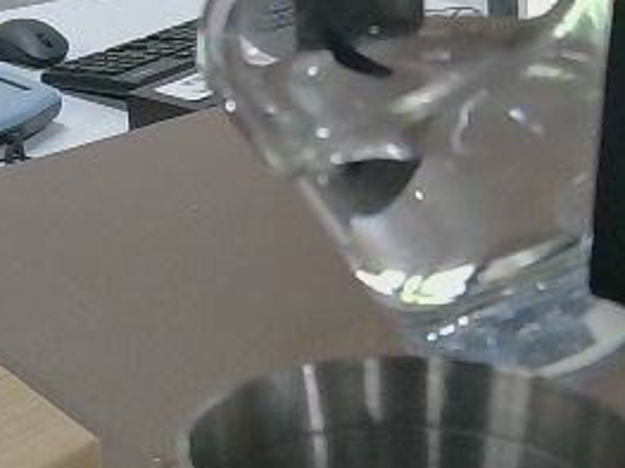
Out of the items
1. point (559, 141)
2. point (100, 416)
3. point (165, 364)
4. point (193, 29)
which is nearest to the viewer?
point (559, 141)

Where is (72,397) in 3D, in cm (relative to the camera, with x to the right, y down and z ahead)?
(-10.4, 7.1, 48.1)

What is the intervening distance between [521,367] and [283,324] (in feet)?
1.294

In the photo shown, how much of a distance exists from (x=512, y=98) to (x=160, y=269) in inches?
18.43

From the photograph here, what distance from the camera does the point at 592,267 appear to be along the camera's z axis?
0.134 metres

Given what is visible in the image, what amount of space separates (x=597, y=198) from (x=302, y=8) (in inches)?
1.73

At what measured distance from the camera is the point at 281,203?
67.0cm

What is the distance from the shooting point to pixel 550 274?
0.466 ft

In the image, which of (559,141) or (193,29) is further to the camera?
(193,29)

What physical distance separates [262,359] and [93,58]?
765mm

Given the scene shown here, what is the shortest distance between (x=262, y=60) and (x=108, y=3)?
1.425m

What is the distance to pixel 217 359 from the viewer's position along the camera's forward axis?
51.0 cm

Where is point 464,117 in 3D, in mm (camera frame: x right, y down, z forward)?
(19, -14, 135)

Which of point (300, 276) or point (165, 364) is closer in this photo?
point (165, 364)

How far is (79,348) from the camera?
0.517 m

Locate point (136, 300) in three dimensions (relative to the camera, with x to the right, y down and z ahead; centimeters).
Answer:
(-8.9, 3.4, 55.9)

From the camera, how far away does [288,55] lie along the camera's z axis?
142 millimetres

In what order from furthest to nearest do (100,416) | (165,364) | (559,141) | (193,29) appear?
(193,29) > (165,364) > (100,416) > (559,141)

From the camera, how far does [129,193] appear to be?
67.7cm

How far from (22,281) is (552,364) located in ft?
1.523

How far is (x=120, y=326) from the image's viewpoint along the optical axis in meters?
0.535

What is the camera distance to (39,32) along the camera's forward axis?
1.259 meters
